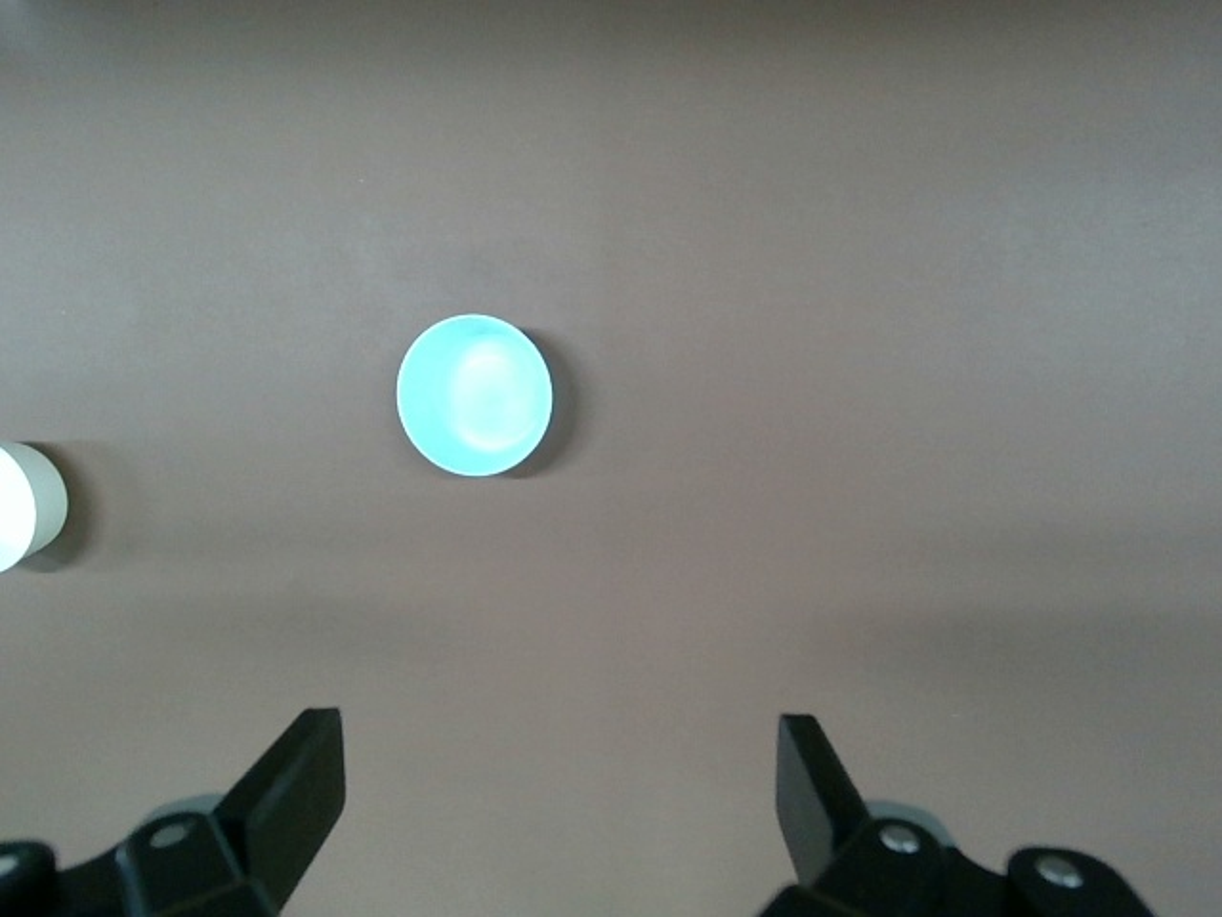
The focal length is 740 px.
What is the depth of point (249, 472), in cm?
63.2
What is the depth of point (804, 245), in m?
0.550
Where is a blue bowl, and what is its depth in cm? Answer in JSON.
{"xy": [472, 373], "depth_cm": 58.9}
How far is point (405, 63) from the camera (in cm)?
57.1
